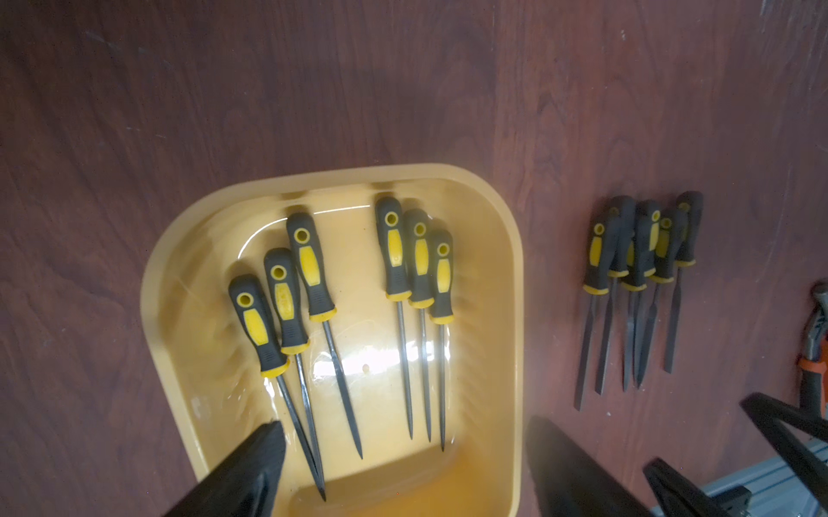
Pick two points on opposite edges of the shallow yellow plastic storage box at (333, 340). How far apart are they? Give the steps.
Real span: about 17.1 cm
Edges: (147, 340), (522, 340)
Span in the image = 522 - 147 = 375 px
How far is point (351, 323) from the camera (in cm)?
20.0
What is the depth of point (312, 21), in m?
0.16
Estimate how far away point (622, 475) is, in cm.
33.3
